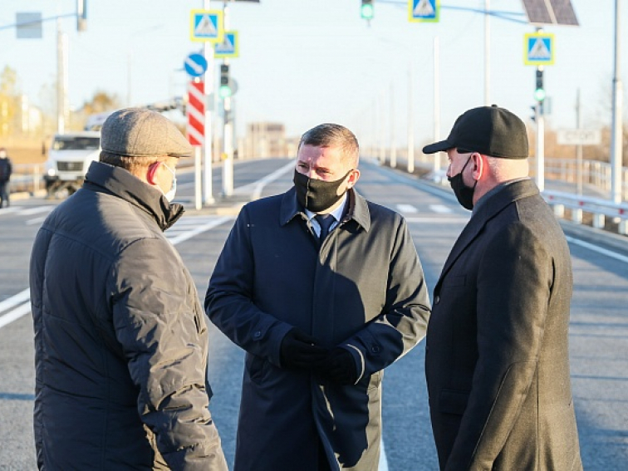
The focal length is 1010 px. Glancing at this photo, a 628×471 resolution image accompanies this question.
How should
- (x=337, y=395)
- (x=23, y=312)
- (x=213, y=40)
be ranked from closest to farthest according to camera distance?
(x=337, y=395)
(x=23, y=312)
(x=213, y=40)

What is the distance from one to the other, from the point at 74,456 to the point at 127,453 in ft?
0.53

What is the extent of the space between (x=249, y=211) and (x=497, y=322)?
56.4 inches

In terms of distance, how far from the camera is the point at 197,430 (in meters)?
2.95

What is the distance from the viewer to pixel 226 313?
409 centimetres

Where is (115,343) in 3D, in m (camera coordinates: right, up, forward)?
(-0.60, -0.33, 3.05)

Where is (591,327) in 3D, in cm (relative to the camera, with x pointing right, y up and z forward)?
(290, -96, 1050)

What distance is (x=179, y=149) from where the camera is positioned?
3.30 meters

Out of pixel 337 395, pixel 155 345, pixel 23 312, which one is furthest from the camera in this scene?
pixel 23 312

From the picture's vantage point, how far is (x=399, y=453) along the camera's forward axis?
6.09m

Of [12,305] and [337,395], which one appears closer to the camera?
[337,395]

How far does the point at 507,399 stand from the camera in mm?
3130

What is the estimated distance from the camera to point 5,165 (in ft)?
103

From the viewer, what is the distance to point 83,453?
308 cm

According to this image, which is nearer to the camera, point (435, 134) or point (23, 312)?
point (23, 312)

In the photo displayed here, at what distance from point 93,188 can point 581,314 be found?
8970 millimetres

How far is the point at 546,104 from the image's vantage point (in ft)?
98.7

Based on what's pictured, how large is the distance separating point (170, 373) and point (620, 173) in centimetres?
2338

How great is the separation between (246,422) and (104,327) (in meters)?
1.18

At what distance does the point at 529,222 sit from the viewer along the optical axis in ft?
10.7

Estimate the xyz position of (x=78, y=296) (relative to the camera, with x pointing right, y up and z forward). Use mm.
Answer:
(-717, -185, 3070)

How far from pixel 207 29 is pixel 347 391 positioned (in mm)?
23387

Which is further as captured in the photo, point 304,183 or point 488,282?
point 304,183
